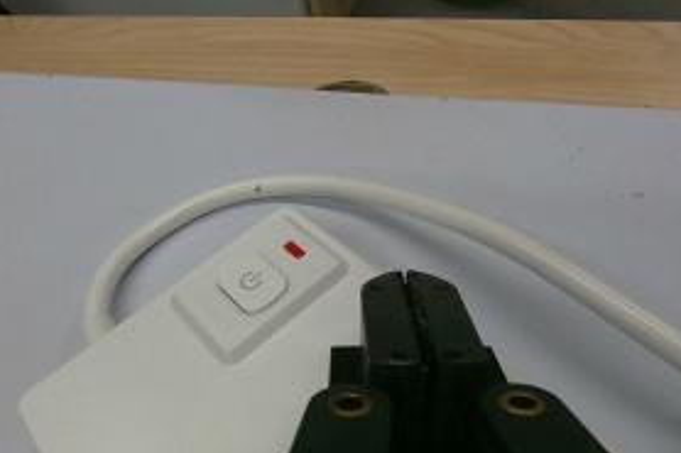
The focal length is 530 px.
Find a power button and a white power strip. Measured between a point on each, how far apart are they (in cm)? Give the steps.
Power button: pixel (253, 282), depth ~ 13.2 cm
White power strip: pixel (177, 400), depth ~ 11.8 cm
Difference across the image ~ 3.0 cm
Depth difference = 13.2 - 11.8 = 1.4 cm
Straight-line distance = sqrt(difference across the image**2 + depth difference**2) = sqrt(3.0**2 + 1.4**2) = 3.3 cm
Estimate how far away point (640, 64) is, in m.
0.237
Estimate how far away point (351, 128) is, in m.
0.207
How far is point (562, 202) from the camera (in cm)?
16.8
